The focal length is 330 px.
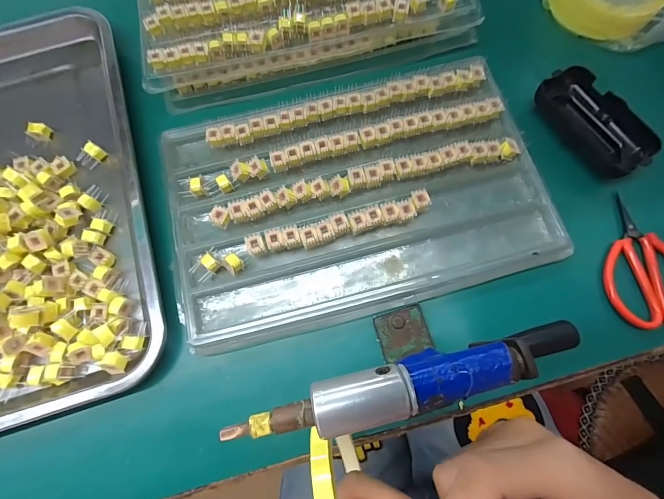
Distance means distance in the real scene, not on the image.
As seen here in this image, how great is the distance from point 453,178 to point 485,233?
0.189ft

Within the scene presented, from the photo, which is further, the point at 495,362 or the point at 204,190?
the point at 204,190

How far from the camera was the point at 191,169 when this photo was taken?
1.004ft

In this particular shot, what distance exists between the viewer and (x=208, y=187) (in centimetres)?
30.5

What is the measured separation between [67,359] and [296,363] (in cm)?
18.0

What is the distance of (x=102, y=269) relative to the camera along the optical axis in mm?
284

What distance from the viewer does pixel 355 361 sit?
0.909 ft

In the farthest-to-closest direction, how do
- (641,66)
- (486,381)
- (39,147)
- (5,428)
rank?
(641,66), (39,147), (5,428), (486,381)

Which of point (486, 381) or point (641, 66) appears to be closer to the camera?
point (486, 381)

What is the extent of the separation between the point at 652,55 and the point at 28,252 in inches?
25.41

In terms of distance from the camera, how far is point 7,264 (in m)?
0.275

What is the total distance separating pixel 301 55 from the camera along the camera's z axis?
0.337 m

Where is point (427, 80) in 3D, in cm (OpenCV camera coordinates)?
(8.9, -15.8, 31.3)

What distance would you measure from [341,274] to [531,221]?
0.174 meters

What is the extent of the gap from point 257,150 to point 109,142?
0.158m

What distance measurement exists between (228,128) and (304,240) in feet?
0.423

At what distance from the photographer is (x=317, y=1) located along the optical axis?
1.087 ft

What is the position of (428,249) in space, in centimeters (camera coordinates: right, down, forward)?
(8.4, 0.0, 29.2)

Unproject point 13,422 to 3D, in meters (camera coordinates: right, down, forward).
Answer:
(-0.234, 0.127, 0.245)

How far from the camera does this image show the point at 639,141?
0.987 feet

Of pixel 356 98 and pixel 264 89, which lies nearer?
pixel 356 98

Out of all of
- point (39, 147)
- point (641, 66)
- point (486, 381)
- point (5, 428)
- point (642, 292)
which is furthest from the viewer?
point (641, 66)

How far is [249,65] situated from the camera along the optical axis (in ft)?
1.098
